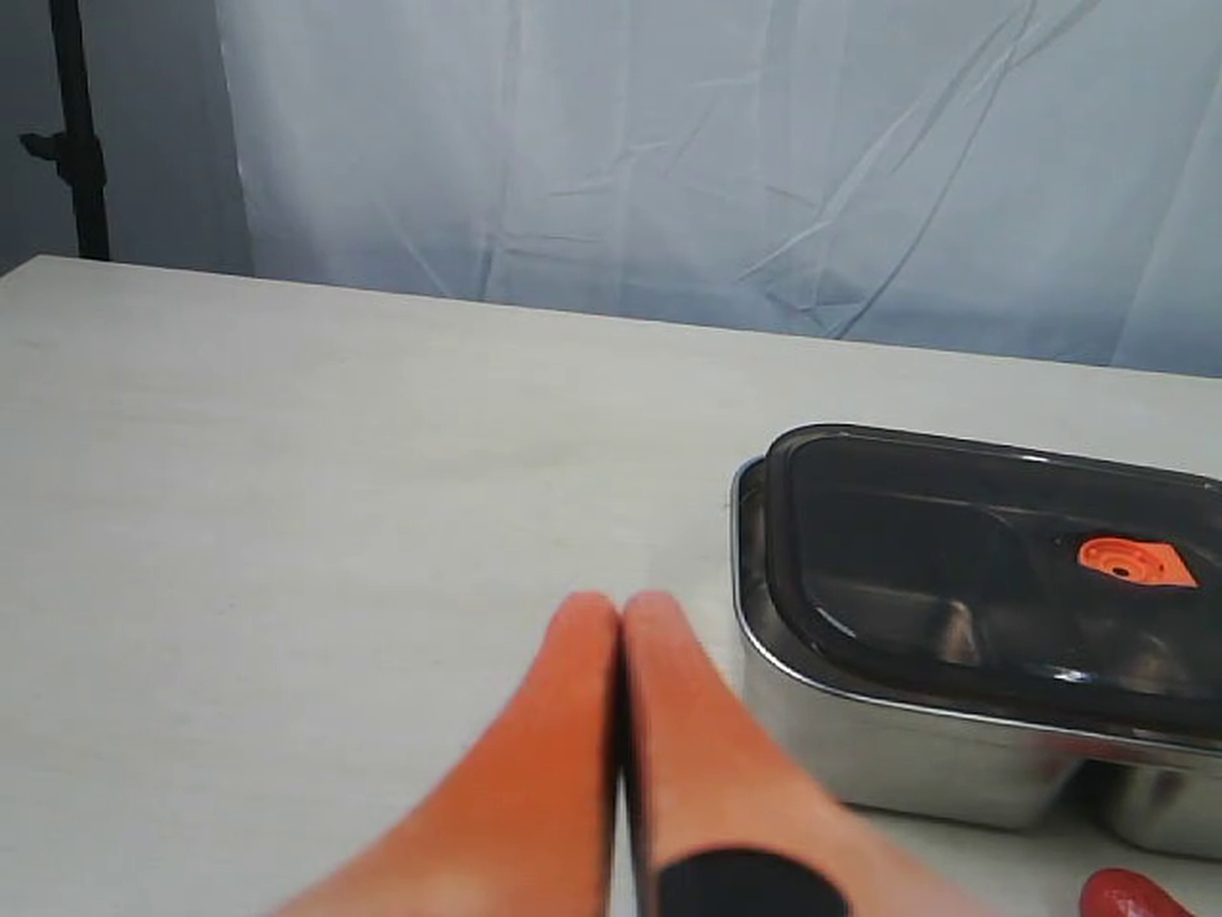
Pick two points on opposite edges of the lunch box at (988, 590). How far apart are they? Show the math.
Actual span ≈ 15.4 cm
Opposite edges: (955, 822), (1009, 445)
Span in pixels = √((1009 − 955)² + (822 − 445)²) = 381 px
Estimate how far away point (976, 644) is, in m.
0.309
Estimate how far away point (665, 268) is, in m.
0.736
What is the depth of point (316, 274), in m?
0.768
